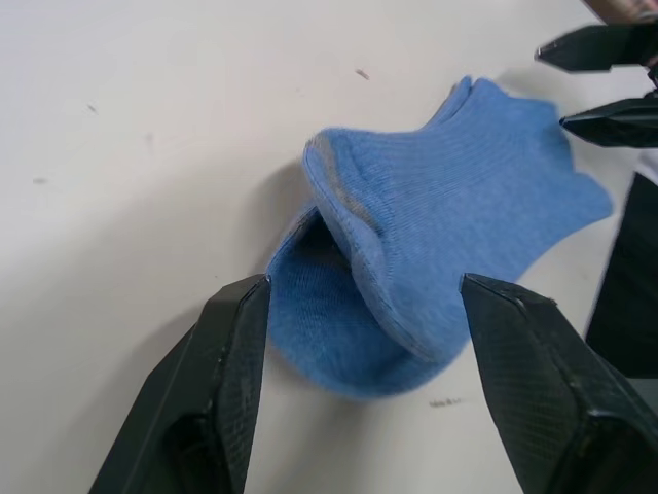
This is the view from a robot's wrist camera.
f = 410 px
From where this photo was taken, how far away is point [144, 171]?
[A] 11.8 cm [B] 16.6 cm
[A] 11.8 cm

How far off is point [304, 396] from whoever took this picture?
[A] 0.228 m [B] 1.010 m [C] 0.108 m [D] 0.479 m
[C] 0.108 m

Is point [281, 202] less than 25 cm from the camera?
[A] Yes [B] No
[A] Yes

